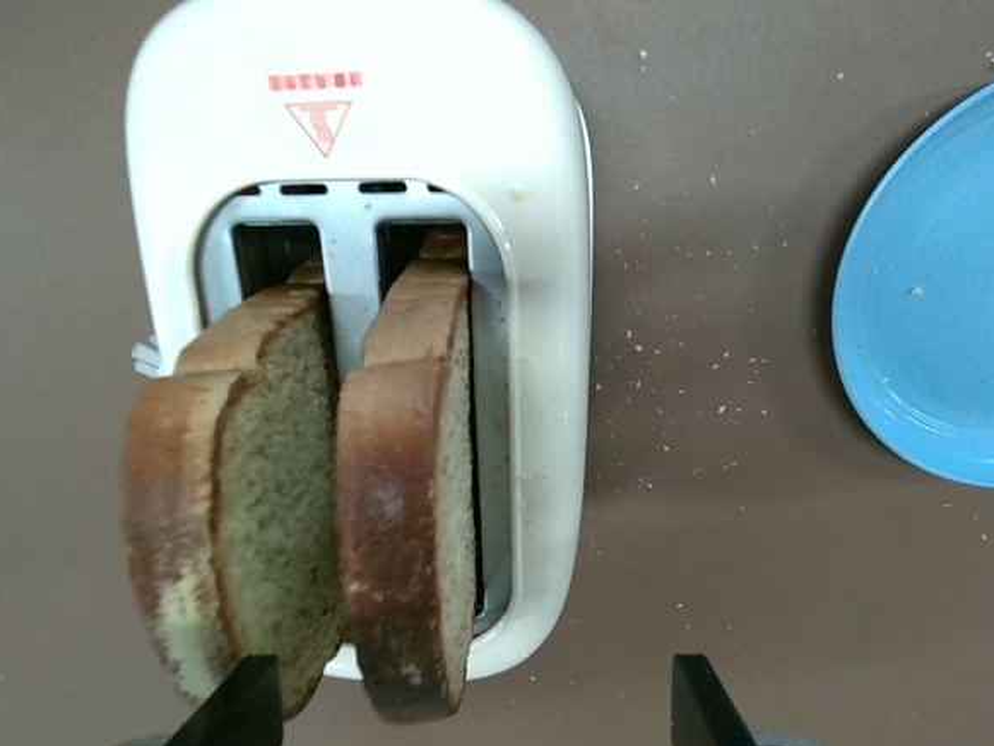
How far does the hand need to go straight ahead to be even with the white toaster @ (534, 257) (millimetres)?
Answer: The forward offset of the white toaster @ (534, 257) from the gripper's fingertips along the approach axis is 22 millimeters.
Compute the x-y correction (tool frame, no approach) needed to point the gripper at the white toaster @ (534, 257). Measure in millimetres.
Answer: Lining up the fingers on the white toaster @ (534, 257) means moving them 14 millimeters to the right and 104 millimeters up.
